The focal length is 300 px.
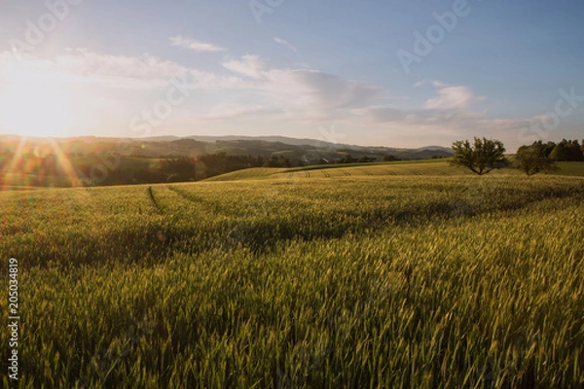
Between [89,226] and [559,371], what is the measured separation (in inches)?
384

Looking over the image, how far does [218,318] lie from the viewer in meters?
2.31

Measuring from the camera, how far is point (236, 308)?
8.03ft

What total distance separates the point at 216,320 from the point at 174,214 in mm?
9122

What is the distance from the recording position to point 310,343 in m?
1.69

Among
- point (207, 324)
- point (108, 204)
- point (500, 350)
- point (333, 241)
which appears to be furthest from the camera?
point (108, 204)

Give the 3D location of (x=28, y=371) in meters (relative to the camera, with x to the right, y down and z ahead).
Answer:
(-1.51, 1.01, 1.71)

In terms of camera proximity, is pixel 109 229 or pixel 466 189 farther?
pixel 466 189

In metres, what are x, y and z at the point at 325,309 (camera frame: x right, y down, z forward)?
(0.25, 0.85, 2.22)

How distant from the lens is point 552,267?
3297 mm

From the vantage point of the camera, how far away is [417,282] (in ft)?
9.34

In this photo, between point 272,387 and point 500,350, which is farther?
point 500,350

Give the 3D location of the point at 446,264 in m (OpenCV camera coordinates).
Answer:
(1.81, 0.82, 3.52)

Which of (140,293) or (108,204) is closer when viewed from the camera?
(140,293)

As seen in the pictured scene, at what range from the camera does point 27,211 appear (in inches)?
499

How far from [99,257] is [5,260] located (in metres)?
1.55

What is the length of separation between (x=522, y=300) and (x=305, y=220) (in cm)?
728

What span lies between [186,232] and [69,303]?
581 centimetres

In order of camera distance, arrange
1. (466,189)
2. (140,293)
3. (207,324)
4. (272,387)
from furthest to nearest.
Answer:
(466,189) → (140,293) → (207,324) → (272,387)

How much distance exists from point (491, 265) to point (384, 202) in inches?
402

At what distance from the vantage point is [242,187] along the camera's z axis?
2694cm

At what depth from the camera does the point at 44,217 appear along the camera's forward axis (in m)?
10.7

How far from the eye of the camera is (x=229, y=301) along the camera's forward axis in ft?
7.97
